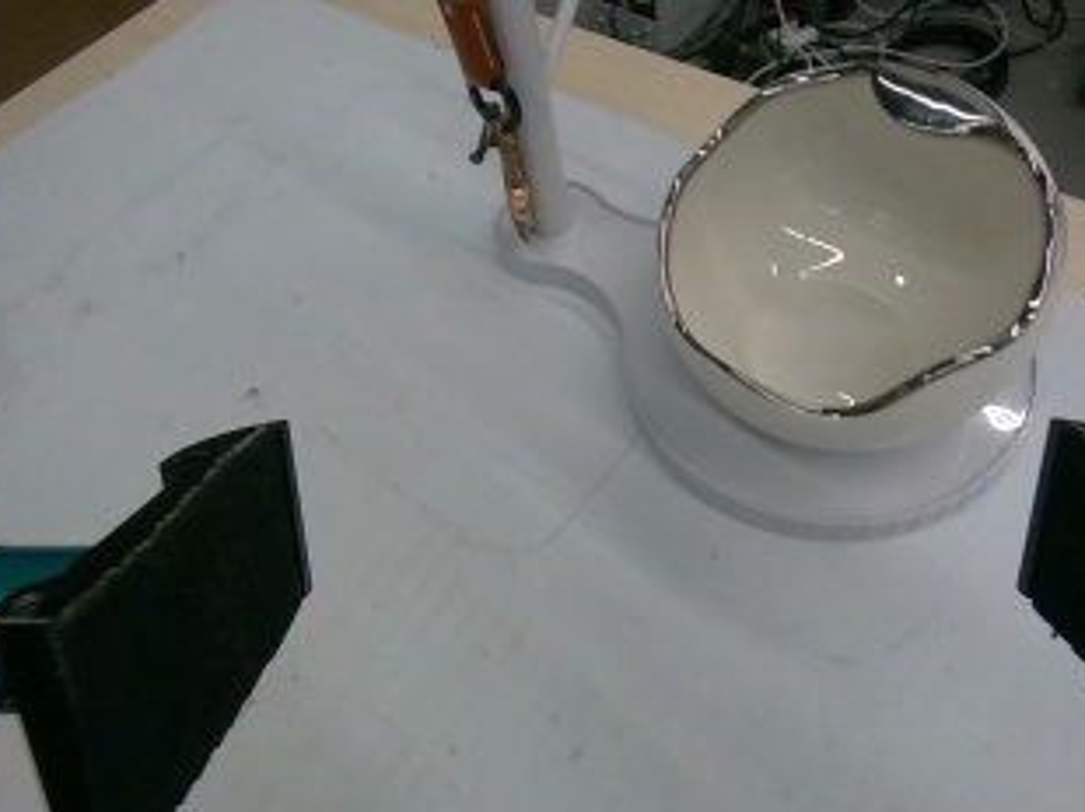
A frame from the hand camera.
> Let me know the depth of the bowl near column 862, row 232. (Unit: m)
Approximately 0.302 m.
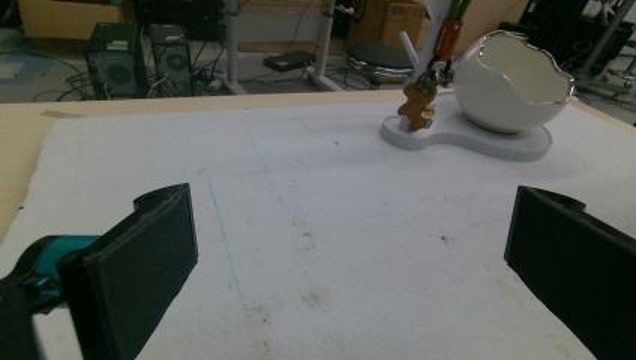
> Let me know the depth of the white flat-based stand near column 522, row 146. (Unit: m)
Approximately 0.398 m.
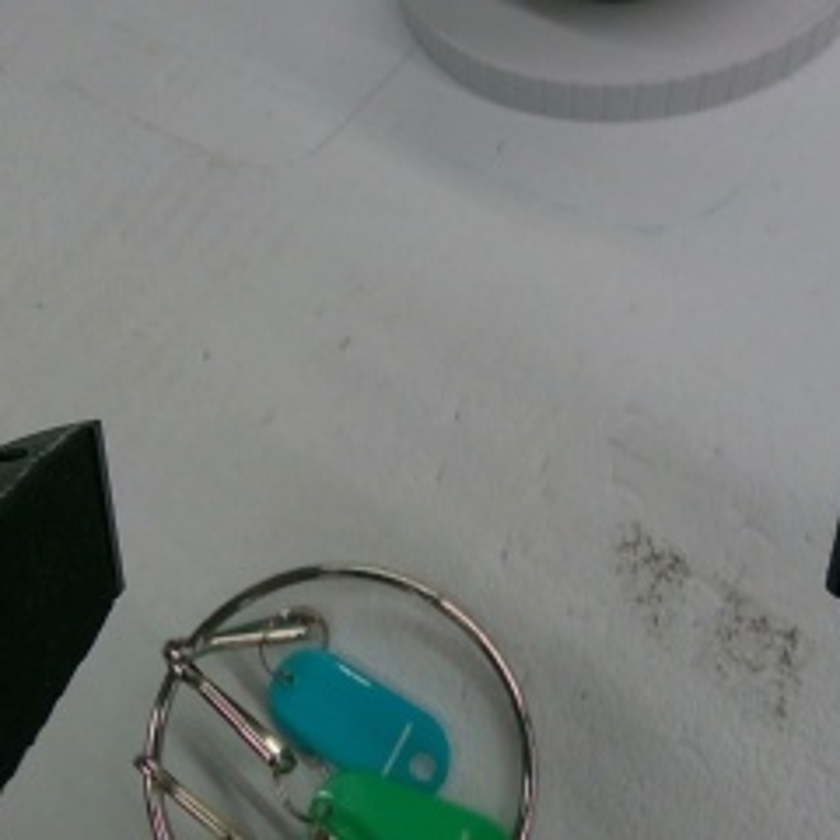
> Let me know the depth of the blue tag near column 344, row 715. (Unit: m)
Approximately 0.182 m.
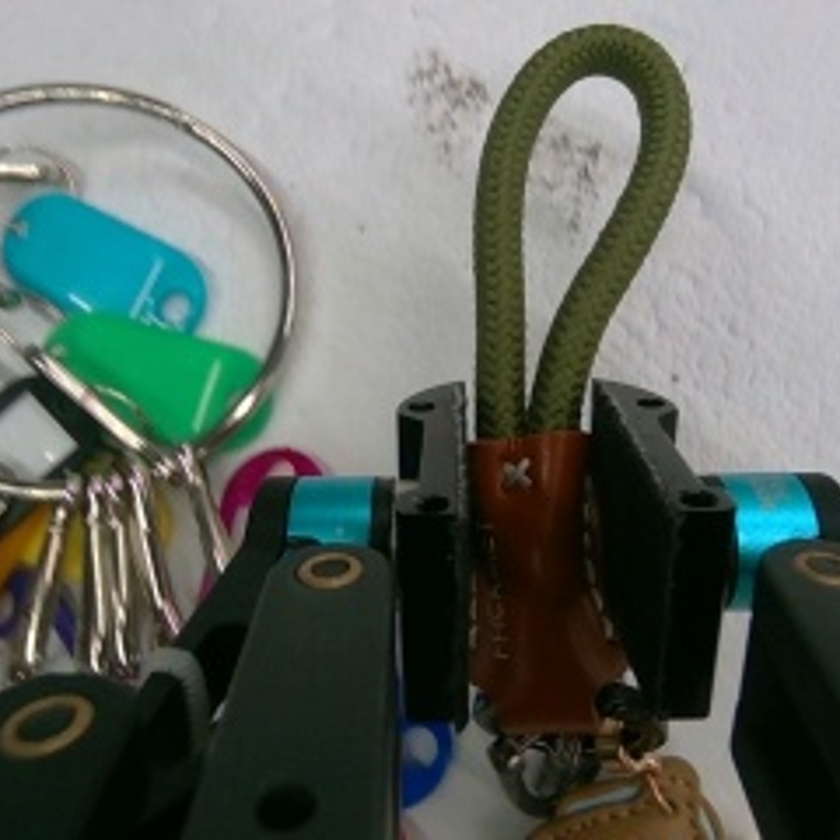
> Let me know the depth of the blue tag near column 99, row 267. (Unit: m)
Approximately 0.156 m.
